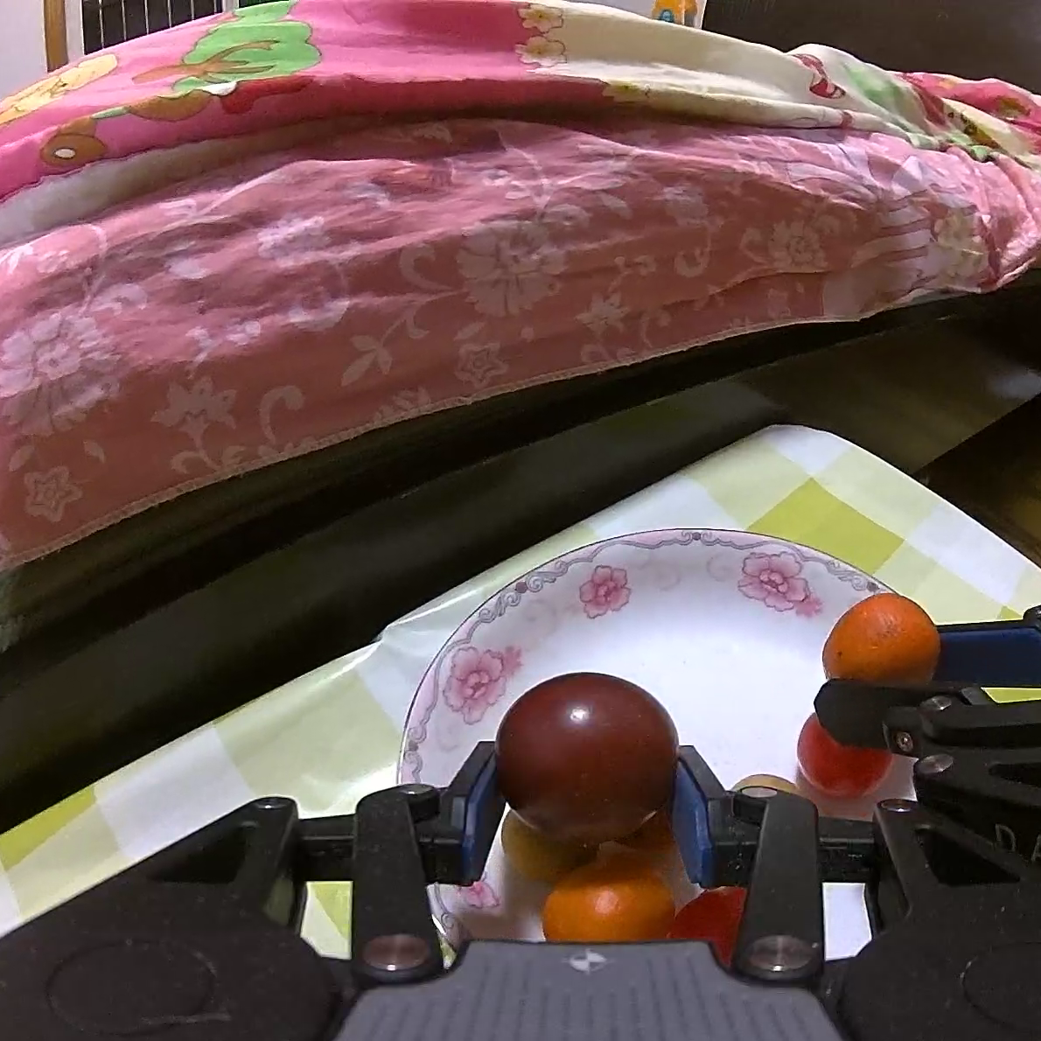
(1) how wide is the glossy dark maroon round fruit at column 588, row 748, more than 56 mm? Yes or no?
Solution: No
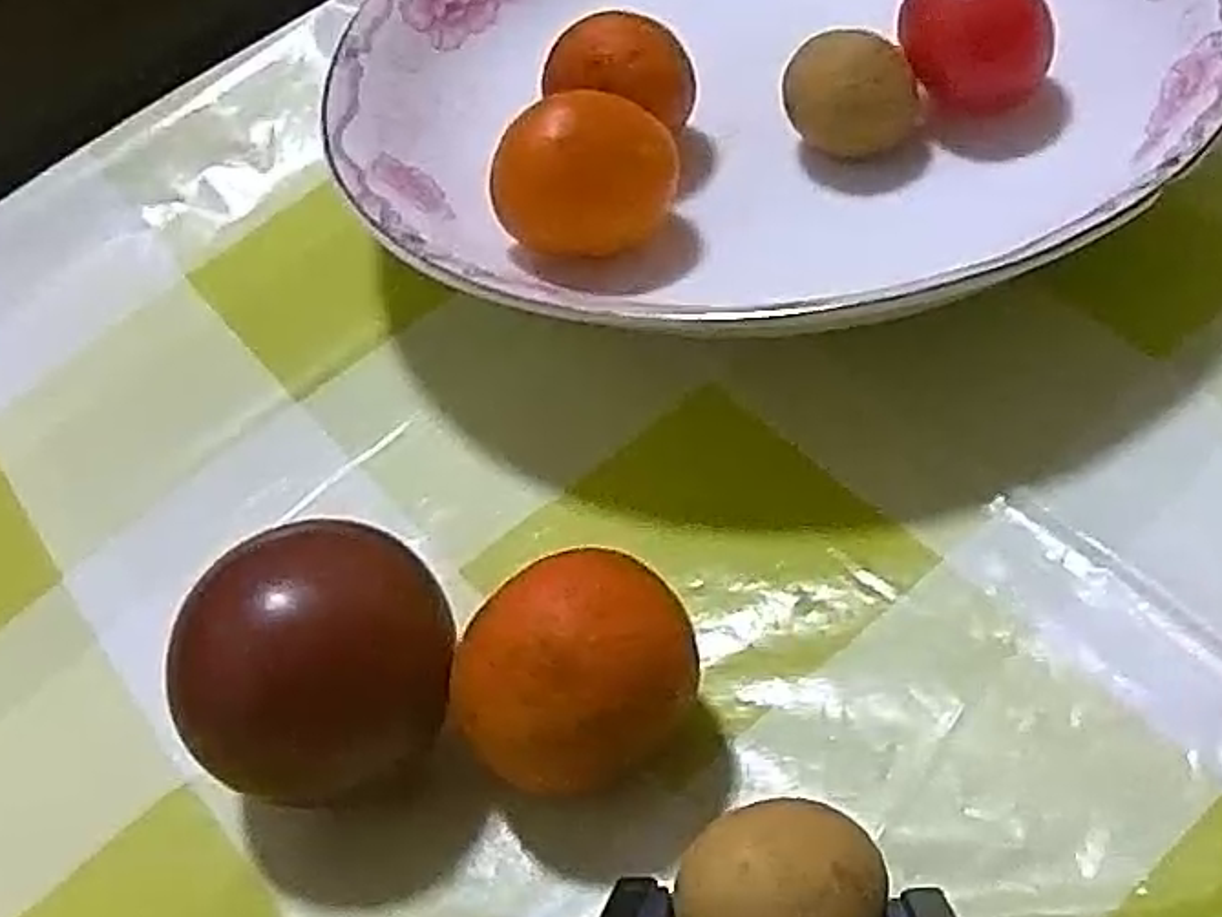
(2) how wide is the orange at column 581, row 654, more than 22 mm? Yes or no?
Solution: Yes
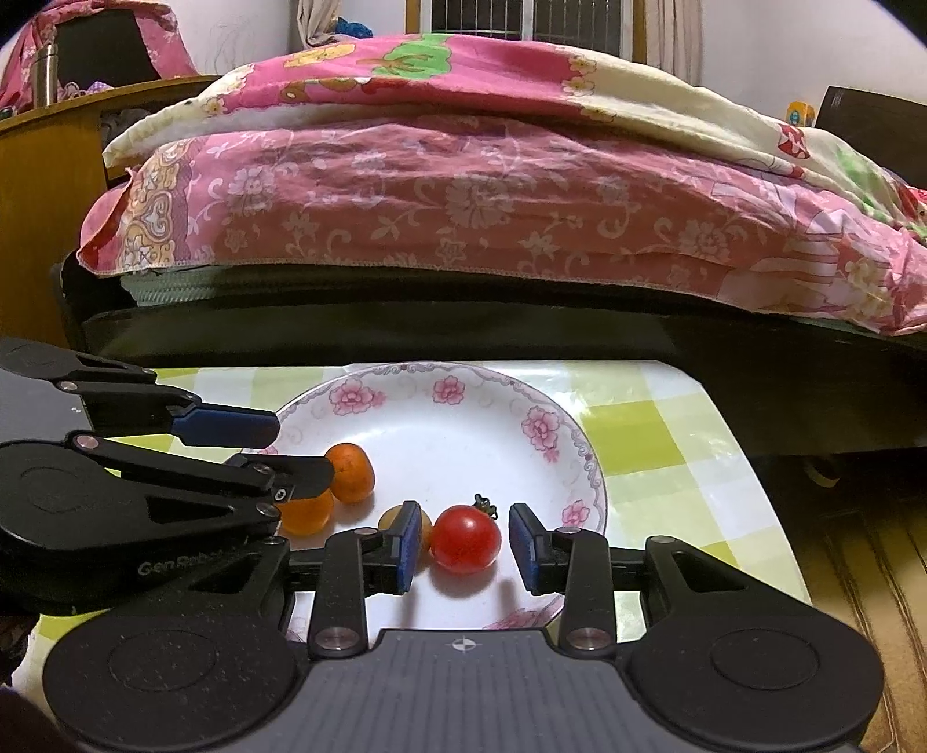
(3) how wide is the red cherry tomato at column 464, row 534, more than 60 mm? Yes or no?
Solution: No
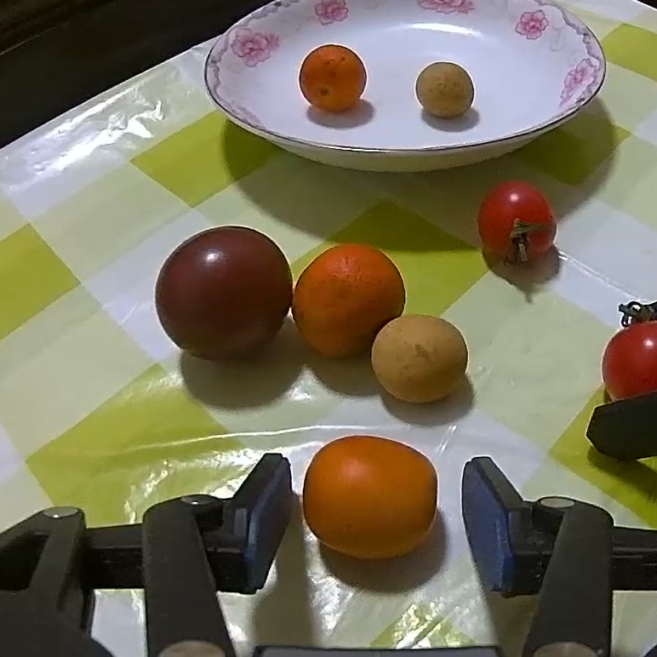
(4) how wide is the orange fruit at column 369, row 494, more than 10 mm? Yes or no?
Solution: Yes
